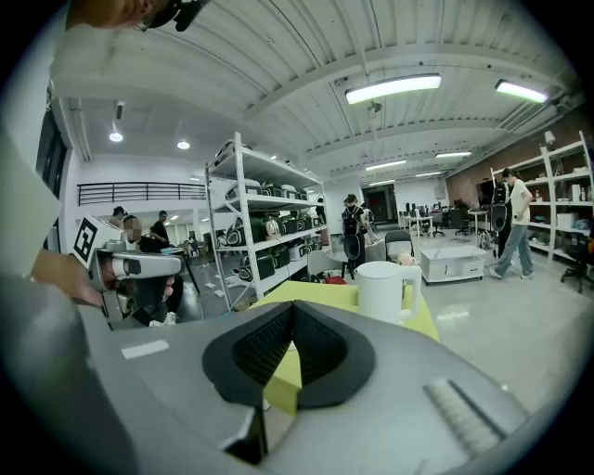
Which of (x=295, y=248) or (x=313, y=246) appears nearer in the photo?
(x=295, y=248)

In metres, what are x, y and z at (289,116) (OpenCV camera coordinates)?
(-0.097, -1.908, 1.909)

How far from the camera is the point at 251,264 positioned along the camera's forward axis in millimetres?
1074

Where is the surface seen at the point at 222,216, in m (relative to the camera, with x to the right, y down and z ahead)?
(-3.316, -0.735, 5.954)

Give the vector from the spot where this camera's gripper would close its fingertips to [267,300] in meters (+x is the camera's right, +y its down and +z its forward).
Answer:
(-0.149, 0.332, 0.640)

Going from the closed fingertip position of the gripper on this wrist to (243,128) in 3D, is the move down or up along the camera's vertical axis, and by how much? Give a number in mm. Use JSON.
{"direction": "up", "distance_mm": 1632}

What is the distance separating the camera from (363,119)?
2029 mm

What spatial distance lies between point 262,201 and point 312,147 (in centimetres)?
259.2

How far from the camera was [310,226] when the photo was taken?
7.285 ft

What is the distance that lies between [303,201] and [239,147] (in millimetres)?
1066

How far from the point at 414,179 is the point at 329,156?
11.172 ft

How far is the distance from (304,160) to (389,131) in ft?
6.65

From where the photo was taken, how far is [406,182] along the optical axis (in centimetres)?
420.1

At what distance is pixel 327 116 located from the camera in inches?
77.79

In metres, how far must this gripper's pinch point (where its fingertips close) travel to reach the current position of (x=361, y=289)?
0.38

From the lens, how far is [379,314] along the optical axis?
0.35 m

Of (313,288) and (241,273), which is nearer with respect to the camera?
(313,288)

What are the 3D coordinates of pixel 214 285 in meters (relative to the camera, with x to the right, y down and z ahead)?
(-1.433, 0.941, 2.222)

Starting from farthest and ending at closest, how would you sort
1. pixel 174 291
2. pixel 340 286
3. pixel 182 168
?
pixel 182 168
pixel 174 291
pixel 340 286

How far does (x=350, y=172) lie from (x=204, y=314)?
5.40 meters

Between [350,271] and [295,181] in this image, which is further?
[295,181]

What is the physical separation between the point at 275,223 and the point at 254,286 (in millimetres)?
630

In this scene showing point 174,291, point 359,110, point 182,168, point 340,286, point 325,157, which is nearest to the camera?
point 340,286

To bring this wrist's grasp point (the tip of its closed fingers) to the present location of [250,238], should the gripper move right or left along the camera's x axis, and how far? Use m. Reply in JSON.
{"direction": "left", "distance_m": 0.347}

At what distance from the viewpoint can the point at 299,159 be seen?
2.99 meters

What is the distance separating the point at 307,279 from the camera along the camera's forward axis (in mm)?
1959

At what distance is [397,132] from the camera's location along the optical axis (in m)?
2.13
